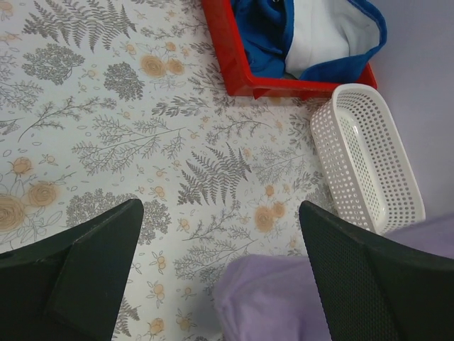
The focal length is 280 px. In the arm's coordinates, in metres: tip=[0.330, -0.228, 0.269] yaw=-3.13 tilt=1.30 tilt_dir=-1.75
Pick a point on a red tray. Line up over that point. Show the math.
Red tray: pixel (242, 83)
Going straight down, the gripper lands at: (108, 246)
Error right in the image: about 0.160 m
Error up in the image: about 0.270 m
Image right, in the arm's axes = (cos(yaw), sin(yaw)) = (cos(-3.13), sin(-3.13)) = (-1.000, -0.012)
Image up, in the arm's axes = (-sin(yaw), cos(yaw)) = (0.012, -1.000)
Move = error right * image right + error up * image up = 0.160 * (-1.000, -0.012) + 0.270 * (0.012, -1.000) = (-0.157, -0.272) m
Target = tip + move = (0.330, -0.228) + (-0.157, -0.272) = (0.173, -0.500) m
Length of the move = sqrt((-0.157)^2 + (-0.272)^2) = 0.314 m
Already lined up (within 0.02 m)? 0.314 >= 0.02, so no
